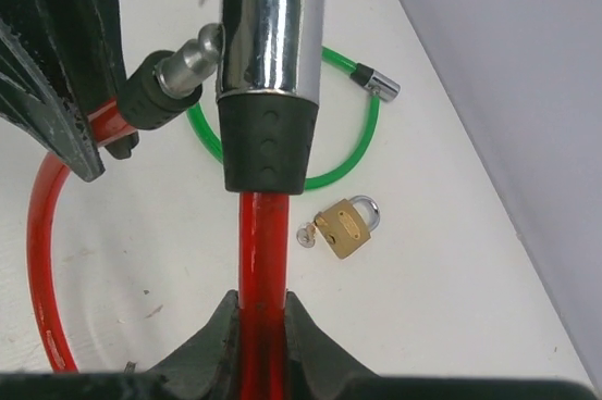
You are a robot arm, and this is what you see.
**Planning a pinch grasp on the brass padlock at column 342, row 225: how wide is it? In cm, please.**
around 4.7 centimetres

